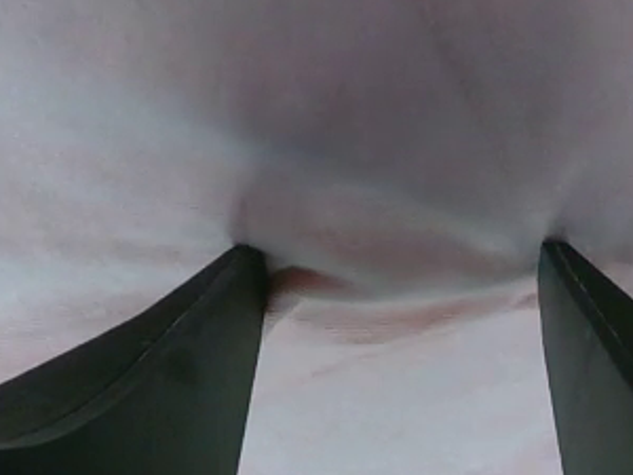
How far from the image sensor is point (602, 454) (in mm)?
95

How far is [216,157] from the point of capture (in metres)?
0.136

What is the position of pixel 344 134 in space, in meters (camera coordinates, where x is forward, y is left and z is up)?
(0.131, -0.005, 0.016)

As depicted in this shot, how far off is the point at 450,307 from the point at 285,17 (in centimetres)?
6.9

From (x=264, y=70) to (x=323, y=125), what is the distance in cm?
1.3

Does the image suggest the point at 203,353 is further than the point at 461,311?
No

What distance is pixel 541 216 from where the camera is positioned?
0.141 metres

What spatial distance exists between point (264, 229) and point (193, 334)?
0.133 ft

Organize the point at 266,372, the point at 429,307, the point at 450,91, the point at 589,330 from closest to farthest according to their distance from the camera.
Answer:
the point at 589,330
the point at 450,91
the point at 429,307
the point at 266,372

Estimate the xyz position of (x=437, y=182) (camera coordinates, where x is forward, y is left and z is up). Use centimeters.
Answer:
(13.6, -2.0, 0.9)

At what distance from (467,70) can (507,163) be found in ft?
0.064

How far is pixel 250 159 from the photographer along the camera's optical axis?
0.136m

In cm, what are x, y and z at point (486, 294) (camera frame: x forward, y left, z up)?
(15.7, -3.2, -1.1)

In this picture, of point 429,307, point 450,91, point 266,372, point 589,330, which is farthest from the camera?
point 266,372

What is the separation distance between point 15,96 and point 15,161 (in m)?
0.014

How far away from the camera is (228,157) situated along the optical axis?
0.136 m

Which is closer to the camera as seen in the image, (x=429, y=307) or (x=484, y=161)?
(x=484, y=161)

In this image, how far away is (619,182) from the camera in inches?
5.29

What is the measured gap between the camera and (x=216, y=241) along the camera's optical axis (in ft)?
0.499

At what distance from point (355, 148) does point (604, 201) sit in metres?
0.044

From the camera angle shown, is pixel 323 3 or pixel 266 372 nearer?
pixel 323 3

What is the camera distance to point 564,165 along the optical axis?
5.20 inches

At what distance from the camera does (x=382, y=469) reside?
21.3 centimetres
